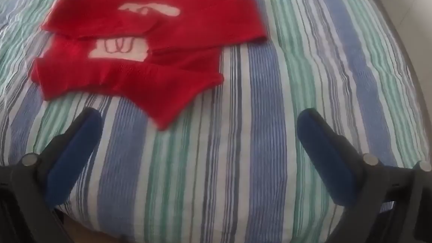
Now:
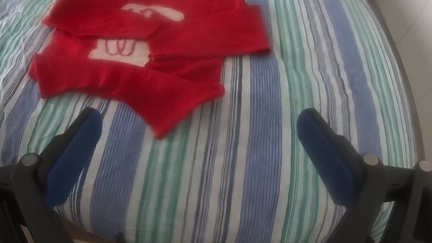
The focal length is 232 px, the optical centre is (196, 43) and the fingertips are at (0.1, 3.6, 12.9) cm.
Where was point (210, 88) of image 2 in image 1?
[209, 77]
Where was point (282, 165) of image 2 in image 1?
[287, 149]
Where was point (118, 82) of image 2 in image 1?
[118, 78]
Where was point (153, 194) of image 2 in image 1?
[159, 187]
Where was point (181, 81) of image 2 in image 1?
[181, 73]
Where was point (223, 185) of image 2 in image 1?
[229, 174]
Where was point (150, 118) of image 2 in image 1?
[152, 111]
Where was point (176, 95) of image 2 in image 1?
[176, 87]
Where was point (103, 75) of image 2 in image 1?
[103, 73]
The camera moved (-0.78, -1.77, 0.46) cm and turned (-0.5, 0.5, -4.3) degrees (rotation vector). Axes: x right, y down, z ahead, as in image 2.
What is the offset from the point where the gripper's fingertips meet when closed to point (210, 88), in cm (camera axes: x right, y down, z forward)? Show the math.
Match in image 1: (209, 77)
Lens distortion: small
Corrected for the turn = (209, 77) rotated by (0.5, -0.5, 4.3) degrees = (204, 76)
Shift in y = 76 - 88 = -12 px
Pixels from centre = 76 - 43 = 33 px
Depth = (focal length * move down - pixels from centre * move ahead) / shift = (232 * (-1.77) - 33 * 0.46) / (-12) = (-410.64 - 15.18) / (-12) = -425.82 / (-12) = 35.5 cm
Right of the camera = (x - centre x) * depth / focal length = (210 - 196) * 35.5 / 232 = 2.1 cm
Down from the camera = (y - centre y) * depth / focal length = (88 - 43) * 35.5 / 232 = 6.9 cm
From the fingertips = (right, down, depth) - fingertips = (2.1, 6.9, 35.5) - (0.1, 3.6, 12.9) = (2.0, 3.3, 22.6) cm
If I closed now, would that point be between the fingertips? no
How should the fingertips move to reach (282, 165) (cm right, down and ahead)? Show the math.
Match in image 1: (287, 149)
Lens distortion: too large to triangulate
Depth: about 28.3 cm
Right of the camera: about 12.3 cm
Down from the camera: about 17.5 cm
From the fingertips = (right, down, depth) - fingertips = (12.3, 17.5, 28.3) - (0.1, 3.6, 12.9) = (12.2, 13.9, 15.4) cm
If I closed now, would that point be between the fingertips? no
